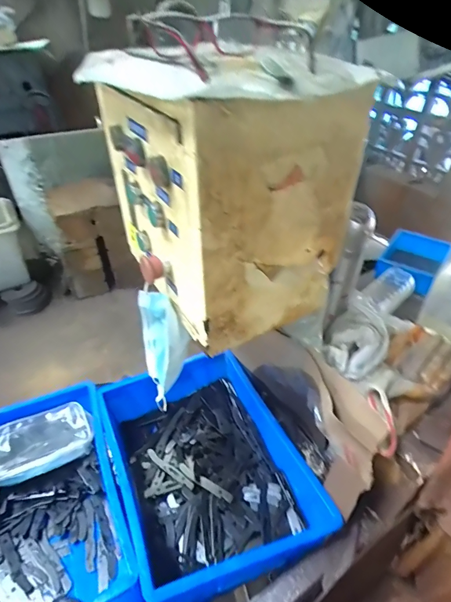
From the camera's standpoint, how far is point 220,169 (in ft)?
1.00

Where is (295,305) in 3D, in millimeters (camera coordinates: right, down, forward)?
(95, 7, 485)

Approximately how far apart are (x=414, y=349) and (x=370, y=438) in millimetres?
160

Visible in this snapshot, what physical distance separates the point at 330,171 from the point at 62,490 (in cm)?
71.6

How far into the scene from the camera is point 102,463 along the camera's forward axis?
0.63 m

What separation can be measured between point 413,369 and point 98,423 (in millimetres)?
564

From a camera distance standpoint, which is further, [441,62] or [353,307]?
[441,62]

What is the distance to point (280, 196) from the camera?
1.175ft

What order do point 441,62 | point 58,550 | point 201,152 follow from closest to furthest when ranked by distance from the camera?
point 201,152, point 58,550, point 441,62

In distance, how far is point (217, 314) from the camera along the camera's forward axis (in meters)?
0.41

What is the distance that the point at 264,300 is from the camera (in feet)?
1.45

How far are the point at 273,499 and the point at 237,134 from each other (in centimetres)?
60.9

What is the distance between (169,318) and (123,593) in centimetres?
35.9

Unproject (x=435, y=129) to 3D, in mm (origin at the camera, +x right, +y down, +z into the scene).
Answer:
(1358, -1111, 2323)

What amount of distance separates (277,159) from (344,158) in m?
0.09

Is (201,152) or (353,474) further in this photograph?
(353,474)

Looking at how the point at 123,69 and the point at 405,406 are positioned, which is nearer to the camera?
the point at 123,69

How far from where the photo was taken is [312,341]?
1.790 ft

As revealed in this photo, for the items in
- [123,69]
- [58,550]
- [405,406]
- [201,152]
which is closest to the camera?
[201,152]

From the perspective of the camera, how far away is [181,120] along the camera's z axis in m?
0.29

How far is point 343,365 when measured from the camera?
0.53m

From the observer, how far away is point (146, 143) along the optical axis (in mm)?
386

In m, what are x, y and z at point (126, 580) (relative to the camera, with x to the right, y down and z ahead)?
(-0.131, 0.367, 0.472)
